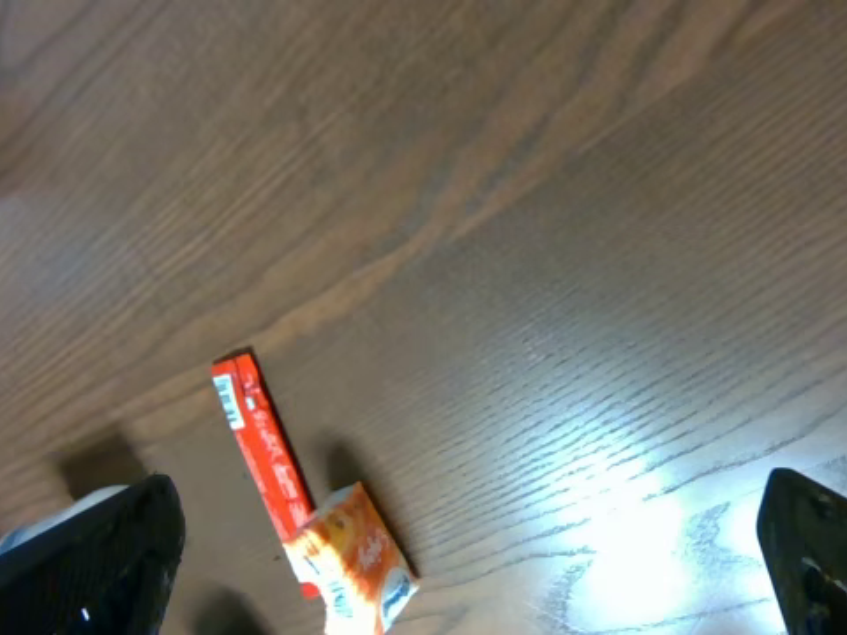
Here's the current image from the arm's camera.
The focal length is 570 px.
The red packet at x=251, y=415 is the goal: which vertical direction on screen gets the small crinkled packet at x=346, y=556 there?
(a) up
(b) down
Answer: a
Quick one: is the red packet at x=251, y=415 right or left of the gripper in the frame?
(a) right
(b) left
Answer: b
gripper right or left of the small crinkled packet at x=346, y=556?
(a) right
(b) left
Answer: a
